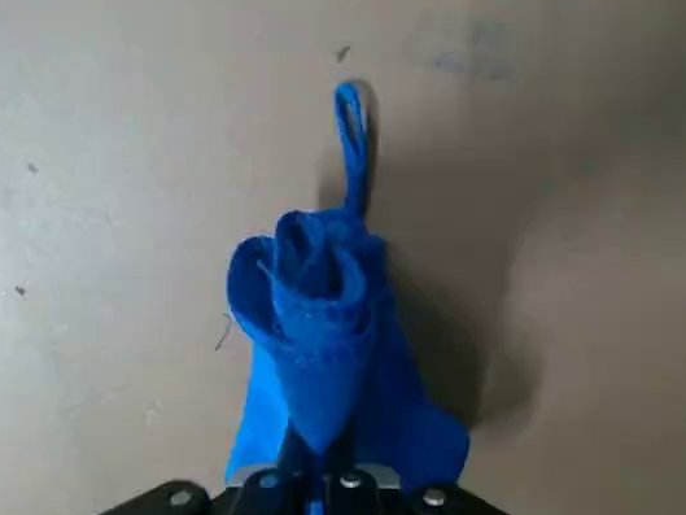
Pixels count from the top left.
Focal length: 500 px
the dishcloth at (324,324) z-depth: 5 inches
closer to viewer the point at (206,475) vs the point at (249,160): the point at (249,160)
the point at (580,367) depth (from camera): 9 inches
